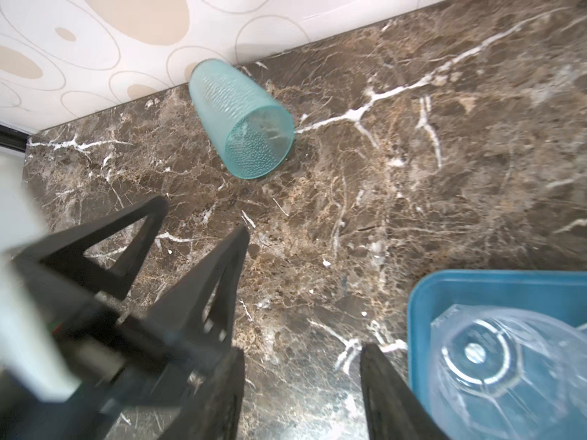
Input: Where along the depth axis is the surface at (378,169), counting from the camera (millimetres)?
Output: 246
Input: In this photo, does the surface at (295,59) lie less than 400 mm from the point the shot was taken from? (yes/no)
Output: Yes
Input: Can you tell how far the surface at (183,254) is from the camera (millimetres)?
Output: 318
